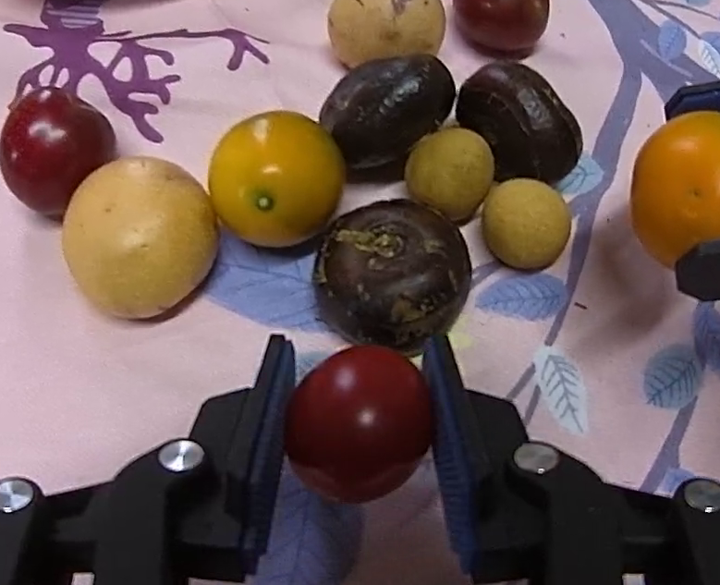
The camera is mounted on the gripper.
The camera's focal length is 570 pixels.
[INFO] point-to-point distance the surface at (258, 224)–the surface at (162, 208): 1.0in
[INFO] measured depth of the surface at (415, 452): 4.1in
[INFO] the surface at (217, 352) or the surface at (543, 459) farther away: the surface at (217, 352)
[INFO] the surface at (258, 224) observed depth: 5.6in
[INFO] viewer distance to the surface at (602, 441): 5.5in
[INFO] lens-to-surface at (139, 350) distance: 6.0in
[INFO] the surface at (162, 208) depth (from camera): 5.5in
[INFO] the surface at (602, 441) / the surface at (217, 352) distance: 4.2in
